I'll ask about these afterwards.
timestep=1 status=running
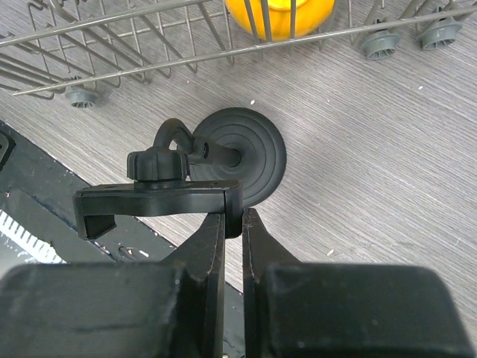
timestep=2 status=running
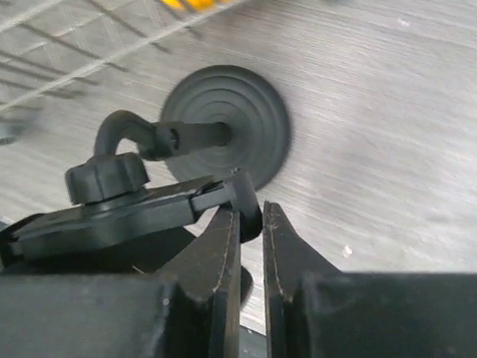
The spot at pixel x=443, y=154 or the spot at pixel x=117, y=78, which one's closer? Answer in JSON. {"result": "spot at pixel x=443, y=154"}
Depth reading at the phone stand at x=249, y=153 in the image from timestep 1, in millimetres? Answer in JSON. {"result_mm": 314}
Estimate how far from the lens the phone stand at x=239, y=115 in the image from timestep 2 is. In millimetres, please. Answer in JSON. {"result_mm": 325}
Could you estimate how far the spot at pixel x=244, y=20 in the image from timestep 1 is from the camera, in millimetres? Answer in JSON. {"result_mm": 247}
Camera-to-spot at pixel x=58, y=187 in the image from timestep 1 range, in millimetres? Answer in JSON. {"result_mm": 375}
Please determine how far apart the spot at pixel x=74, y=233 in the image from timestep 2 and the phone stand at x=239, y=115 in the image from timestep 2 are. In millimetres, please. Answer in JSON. {"result_mm": 207}
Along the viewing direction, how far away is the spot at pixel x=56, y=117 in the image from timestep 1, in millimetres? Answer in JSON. {"result_mm": 374}
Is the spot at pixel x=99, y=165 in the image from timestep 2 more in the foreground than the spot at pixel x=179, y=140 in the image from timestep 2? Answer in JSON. {"result": true}
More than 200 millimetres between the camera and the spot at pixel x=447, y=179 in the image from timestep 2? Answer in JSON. {"result": true}
